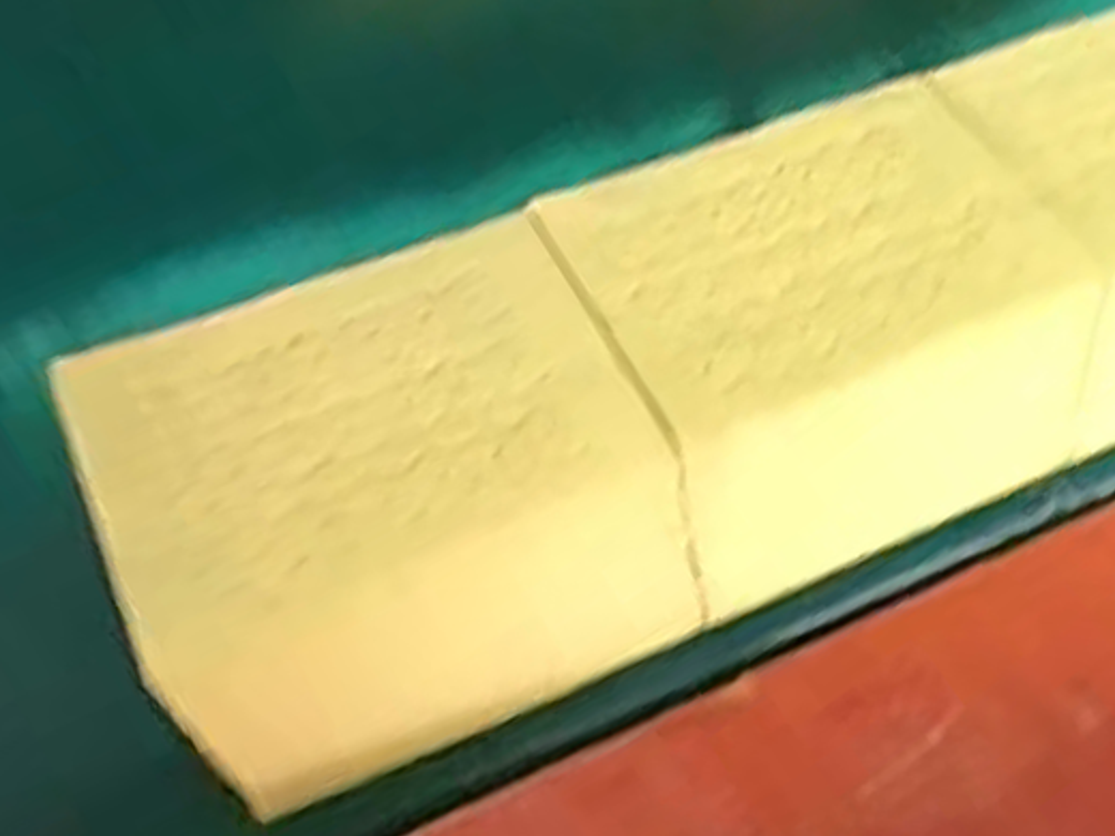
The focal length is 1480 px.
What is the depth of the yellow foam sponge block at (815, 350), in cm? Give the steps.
Edge pixels: (647, 401), (1059, 219)
Actual span ~ 16.7 cm
Span in pixels = sqrt((1059 - 647)**2 + (401 - 219)**2) = 450 px
Distance from the camera = focal length * actual span / span in pixels = 1480 * 16.7 / 450 = 54.9 cm
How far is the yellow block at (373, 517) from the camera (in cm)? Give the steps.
Edge pixels: (119, 612), (664, 433)
Actual span ~ 19.4 cm
Span in pixels = sqrt((664 - 119)**2 + (612 - 433)**2) = 574 px
Distance from the camera = focal length * actual span / span in pixels = 1480 * 19.4 / 574 = 50.0 cm
